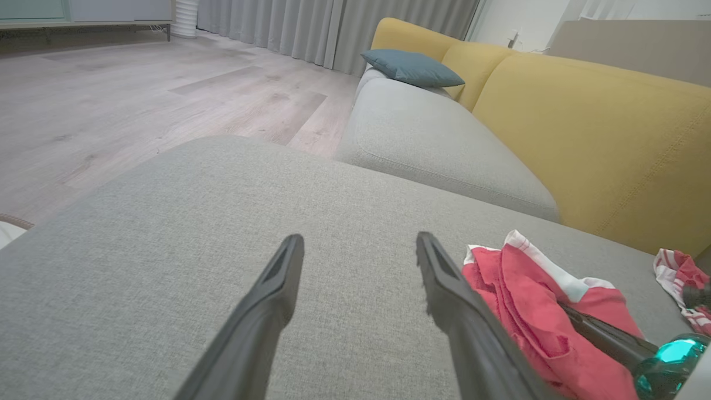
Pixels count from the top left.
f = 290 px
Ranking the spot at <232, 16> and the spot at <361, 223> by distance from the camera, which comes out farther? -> spot at <232, 16>
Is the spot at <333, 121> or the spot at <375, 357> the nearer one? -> spot at <375, 357>
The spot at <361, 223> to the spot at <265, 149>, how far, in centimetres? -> 22
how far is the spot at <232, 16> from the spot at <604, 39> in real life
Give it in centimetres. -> 366
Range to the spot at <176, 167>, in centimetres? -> 35
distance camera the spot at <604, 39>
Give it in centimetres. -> 120
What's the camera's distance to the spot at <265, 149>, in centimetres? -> 44
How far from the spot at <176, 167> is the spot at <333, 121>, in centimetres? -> 159
